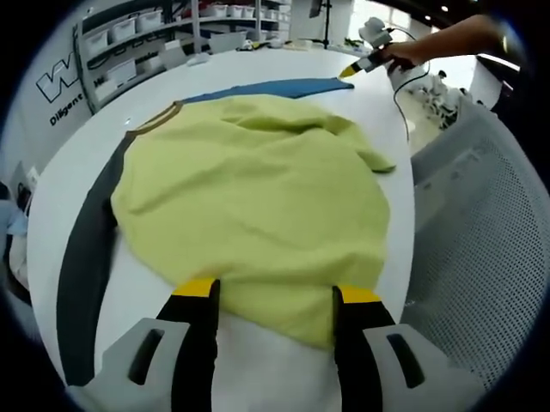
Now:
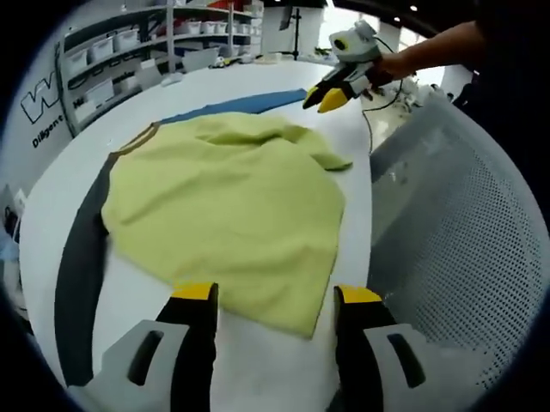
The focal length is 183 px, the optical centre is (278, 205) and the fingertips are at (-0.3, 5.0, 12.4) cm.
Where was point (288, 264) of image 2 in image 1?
[327, 279]
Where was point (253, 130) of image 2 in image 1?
[289, 115]
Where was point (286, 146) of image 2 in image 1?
[327, 138]
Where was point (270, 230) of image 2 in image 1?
[308, 237]
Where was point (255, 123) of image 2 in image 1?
[291, 108]
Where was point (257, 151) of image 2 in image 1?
[294, 140]
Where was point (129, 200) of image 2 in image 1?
[143, 186]
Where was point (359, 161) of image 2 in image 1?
[402, 165]
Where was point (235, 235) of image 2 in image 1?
[265, 239]
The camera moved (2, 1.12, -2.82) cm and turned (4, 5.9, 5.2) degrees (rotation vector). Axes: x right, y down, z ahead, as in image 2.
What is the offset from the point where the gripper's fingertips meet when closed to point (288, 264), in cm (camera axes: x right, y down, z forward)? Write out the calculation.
In image 1: (327, 279)
Lens distortion: too large to triangulate
Estimated depth ≈ 15.2 cm
Right of the camera ≈ 0.8 cm
Down from the camera ≈ 5.1 cm
From the fingertips = (right, down, depth) − fingertips = (0.8, 5.1, 15.2) − (-0.3, 5.0, 12.4) = (1.1, 0.1, 2.8) cm
Between the fingers? no
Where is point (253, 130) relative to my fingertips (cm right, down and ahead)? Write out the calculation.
In image 1: (289, 115)
Lens distortion: too large to triangulate
Estimated depth ≈ 26.8 cm
Right of the camera ≈ -3.9 cm
Down from the camera ≈ -11.9 cm
From the fingertips = (right, down, depth) − fingertips = (-3.9, -11.9, 26.8) − (-0.3, 5.0, 12.4) = (-3.6, -16.9, 14.4) cm
Between the fingers? no
